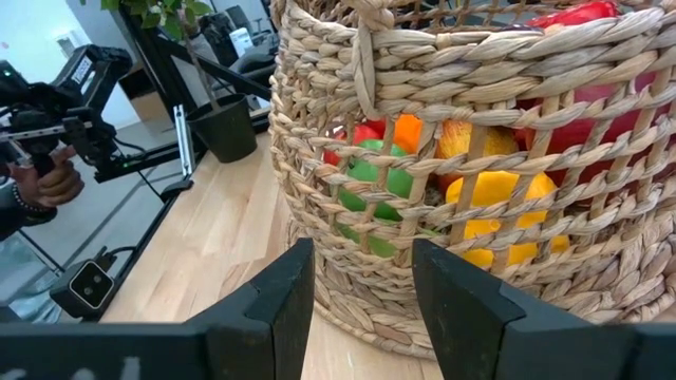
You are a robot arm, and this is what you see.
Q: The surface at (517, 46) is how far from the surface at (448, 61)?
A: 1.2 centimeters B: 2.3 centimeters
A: B
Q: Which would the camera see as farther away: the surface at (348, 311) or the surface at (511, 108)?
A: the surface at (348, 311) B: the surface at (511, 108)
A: A
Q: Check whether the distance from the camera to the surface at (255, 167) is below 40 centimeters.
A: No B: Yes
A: A
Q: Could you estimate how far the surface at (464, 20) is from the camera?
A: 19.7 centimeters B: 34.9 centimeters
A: B
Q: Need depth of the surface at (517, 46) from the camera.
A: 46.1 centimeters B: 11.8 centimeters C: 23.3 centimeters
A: B
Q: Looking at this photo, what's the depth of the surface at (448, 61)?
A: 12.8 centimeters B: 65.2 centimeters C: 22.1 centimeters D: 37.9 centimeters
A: A
